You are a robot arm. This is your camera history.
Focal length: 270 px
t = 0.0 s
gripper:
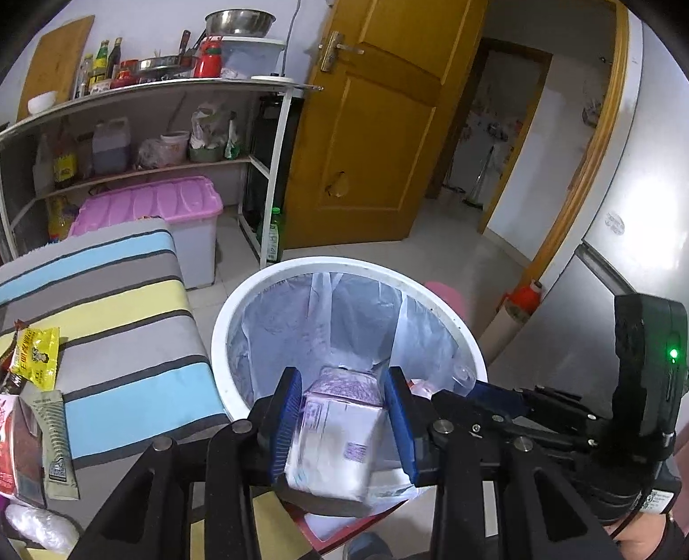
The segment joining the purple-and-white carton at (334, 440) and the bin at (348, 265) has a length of 9.1 in.
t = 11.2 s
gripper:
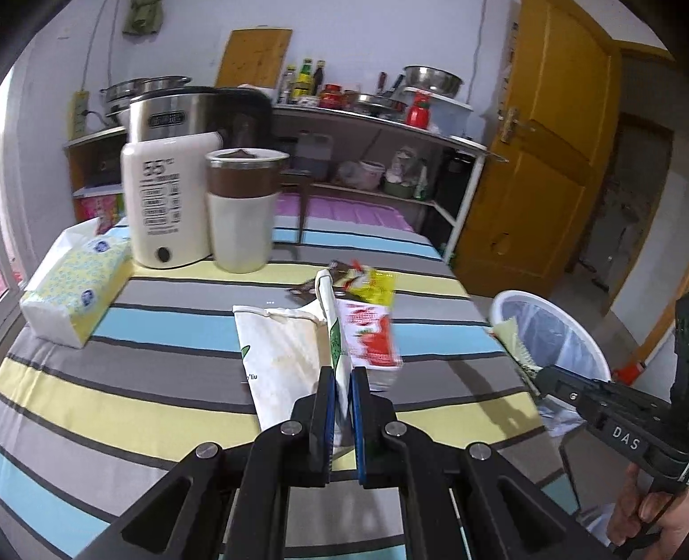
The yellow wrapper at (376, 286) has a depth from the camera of 11.8 in.
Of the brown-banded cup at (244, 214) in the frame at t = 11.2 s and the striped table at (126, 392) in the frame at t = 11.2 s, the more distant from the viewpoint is the brown-banded cup.
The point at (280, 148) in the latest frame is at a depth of 43.9 in.
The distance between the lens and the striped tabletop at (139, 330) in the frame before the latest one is 6.9 in.
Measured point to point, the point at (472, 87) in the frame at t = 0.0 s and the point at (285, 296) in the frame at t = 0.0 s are 120.5 in apart.
